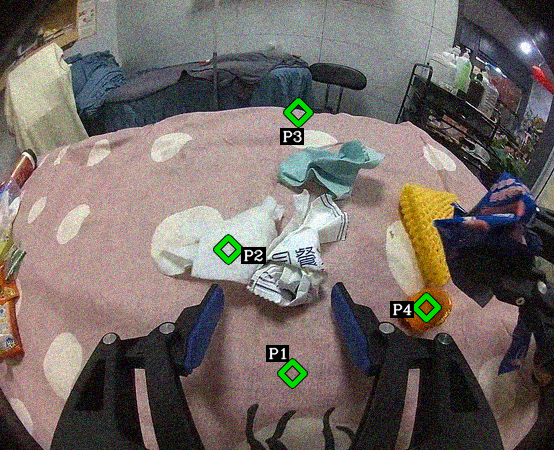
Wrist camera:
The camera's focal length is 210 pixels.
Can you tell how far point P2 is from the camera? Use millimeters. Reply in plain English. The camera's distance to point P2 comes out to 123 millimetres.
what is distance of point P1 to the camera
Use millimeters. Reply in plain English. The depth at point P1 is 102 millimetres.
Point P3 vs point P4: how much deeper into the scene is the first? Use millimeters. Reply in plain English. In this image, point P3 is behind point P4 by roughly 192 millimetres.
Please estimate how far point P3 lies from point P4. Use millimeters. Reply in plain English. From point P3 to point P4 it is 329 millimetres.
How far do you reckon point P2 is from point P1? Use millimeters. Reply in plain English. Point P1 lies at a distance from point P2 of about 82 millimetres.
